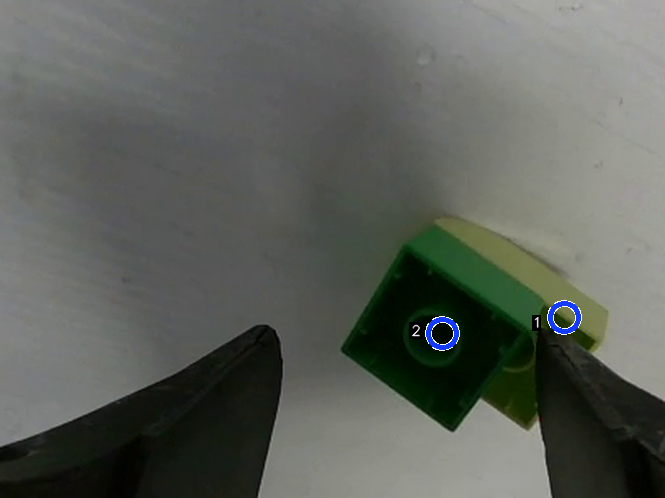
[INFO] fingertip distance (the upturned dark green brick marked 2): 13 mm.
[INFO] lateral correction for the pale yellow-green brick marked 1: Right.
